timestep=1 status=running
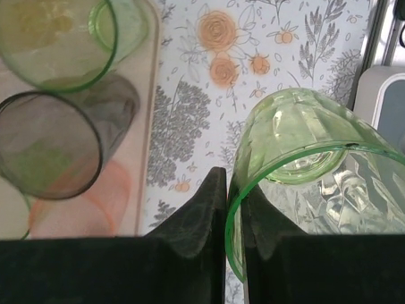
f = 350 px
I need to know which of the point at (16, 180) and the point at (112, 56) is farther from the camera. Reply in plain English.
Of the point at (16, 180) and the point at (112, 56), the one with the larger depth is the point at (16, 180).
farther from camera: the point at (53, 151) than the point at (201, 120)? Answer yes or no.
no
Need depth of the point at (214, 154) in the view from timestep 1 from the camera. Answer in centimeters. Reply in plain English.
The camera depth at the point at (214, 154) in the view from timestep 1 is 39.7 centimeters.
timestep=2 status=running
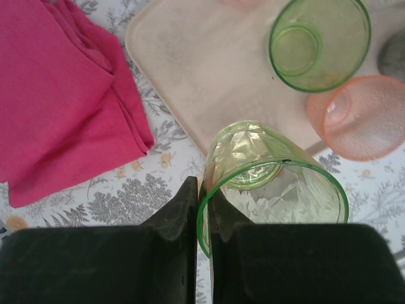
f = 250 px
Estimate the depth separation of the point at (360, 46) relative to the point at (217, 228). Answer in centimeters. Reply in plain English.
From the camera, the point at (360, 46) is more distant than the point at (217, 228) by 14.0 centimeters.
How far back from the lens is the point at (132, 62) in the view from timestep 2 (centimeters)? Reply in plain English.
The depth of the point at (132, 62) in the view from timestep 2 is 32.3 centimeters.
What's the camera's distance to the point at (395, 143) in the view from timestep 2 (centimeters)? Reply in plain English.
From the lens, the point at (395, 143) in the view from timestep 2 is about 22.2 centimeters away.
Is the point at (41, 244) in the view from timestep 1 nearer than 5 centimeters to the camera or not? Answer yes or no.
yes
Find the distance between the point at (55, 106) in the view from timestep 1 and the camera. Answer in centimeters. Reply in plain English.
The camera sees the point at (55, 106) in the view from timestep 1 at a depth of 24.7 centimeters.
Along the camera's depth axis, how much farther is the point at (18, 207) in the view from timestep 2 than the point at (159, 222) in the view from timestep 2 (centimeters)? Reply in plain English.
The camera's distance to the point at (18, 207) in the view from timestep 2 is greater than its distance to the point at (159, 222) in the view from timestep 2 by 30.8 centimeters.
